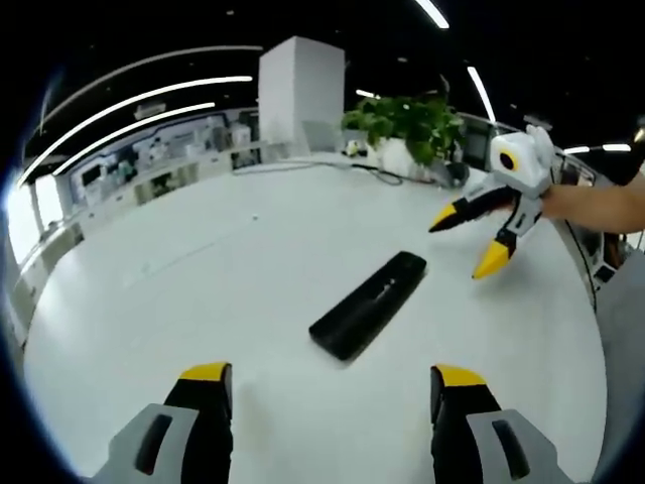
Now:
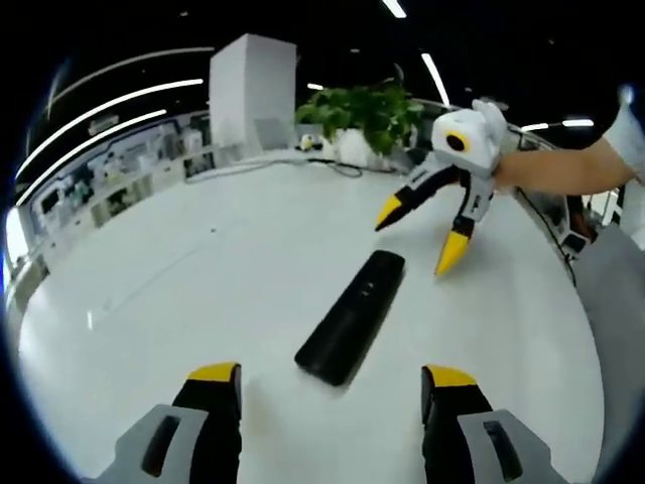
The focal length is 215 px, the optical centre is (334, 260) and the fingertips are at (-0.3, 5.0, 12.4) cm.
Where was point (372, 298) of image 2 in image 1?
[390, 292]
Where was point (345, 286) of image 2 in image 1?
[366, 278]
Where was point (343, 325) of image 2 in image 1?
[359, 308]
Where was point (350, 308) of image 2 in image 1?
[368, 296]
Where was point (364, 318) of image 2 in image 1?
[379, 306]
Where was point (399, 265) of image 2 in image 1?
[421, 267]
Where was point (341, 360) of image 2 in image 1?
[351, 337]
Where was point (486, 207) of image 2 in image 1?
[530, 225]
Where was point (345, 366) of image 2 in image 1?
[353, 344]
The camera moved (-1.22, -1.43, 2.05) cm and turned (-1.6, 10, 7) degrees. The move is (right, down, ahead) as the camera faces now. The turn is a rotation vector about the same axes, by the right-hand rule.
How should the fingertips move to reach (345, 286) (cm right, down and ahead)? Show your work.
Same point in image 1: (366, 278)
Lens distortion: small
Without the rotation = (366, 278) rotated by (1.6, -10, -7) degrees = (330, 270)
Disparity in y = 270 - 286 = -16 px
Pixels from centre = 270 - 260 = 10 px
Depth = (focal length · move down - pixels from centre · move ahead) / disparity = (215 · (-1.43) - 10 · 2.05) / (-16) = (-307.45 - 20.5) / (-16) = -327.95 / (-16) = 20.5 cm
Right of the camera = (x - centre x) · depth / focal length = (345 - 334) · 20.5 / 215 = 1.0 cm
Down from the camera = (y - centre y) · depth / focal length = (286 - 260) · 20.5 / 215 = 2.5 cm
From the fingertips = (right, down, depth) - fingertips = (1.0, 2.5, 20.5) - (-0.3, 5.0, 12.4) = (1.3, -2.5, 8.1) cm
Is that point where the fingertips would close? no
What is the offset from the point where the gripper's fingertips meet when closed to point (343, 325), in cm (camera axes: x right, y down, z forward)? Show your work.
Same point in image 1: (359, 308)
Lens distortion: small
Without the rotation = (359, 308) rotated by (1.6, -10, -7) degrees = (327, 300)
Disparity in y = 300 - 325 = -25 px
Pixels from centre = 300 - 260 = 40 px
Depth = (focal length · move down - pixels from centre · move ahead) / disparity = (215 · (-1.43) - 40 · 2.05) / (-25) = (-307.45 - 82) / (-25) = -389.45 / (-25) = 15.6 cm
Right of the camera ≈ 0.7 cm
Down from the camera ≈ 4.9 cm
From the fingertips = (right, down, depth) - fingertips = (0.7, 4.9, 15.6) - (-0.3, 5.0, 12.4) = (1.0, -0.1, 3.2) cm
Is that point where the fingertips would close? no
